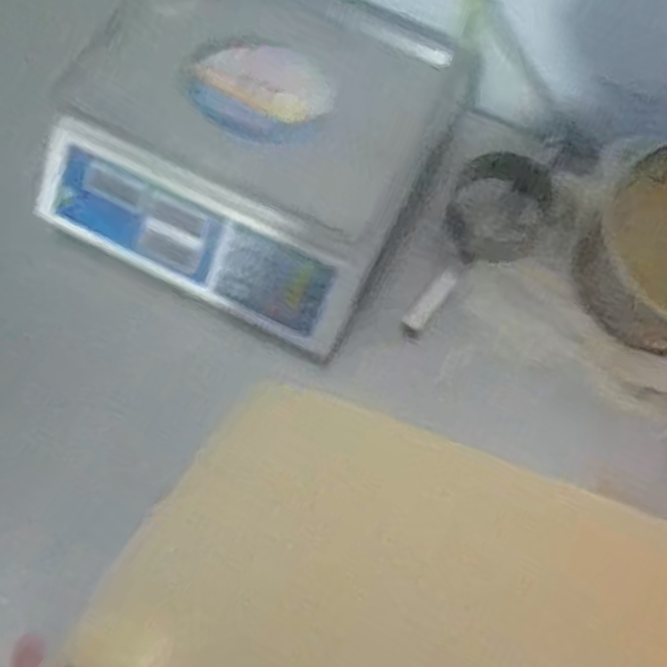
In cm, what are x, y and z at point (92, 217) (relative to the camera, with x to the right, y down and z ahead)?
(-24.1, -11.7, 72.8)

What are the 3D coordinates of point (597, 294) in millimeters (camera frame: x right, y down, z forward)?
(269, -39, 713)

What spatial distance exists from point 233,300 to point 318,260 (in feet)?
0.338

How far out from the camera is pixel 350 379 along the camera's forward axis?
28.47 inches

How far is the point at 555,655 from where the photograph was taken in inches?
25.92

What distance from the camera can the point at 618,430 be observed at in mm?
712

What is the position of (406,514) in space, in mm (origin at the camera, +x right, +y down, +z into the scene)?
(71, 177, 692)

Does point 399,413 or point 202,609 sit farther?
point 399,413

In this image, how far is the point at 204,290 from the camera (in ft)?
2.341

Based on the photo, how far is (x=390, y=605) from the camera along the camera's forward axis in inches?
26.38

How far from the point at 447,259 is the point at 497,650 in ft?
1.280

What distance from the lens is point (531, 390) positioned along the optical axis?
73.5 cm

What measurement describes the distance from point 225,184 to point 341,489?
322 millimetres

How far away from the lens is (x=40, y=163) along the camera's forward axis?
71.4 cm

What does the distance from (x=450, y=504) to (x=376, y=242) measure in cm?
26.6

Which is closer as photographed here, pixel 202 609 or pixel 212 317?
pixel 202 609

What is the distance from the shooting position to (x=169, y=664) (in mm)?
618

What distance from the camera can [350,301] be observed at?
705 mm

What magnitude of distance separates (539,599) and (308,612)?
0.221 metres

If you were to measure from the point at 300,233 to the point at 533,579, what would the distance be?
401 millimetres
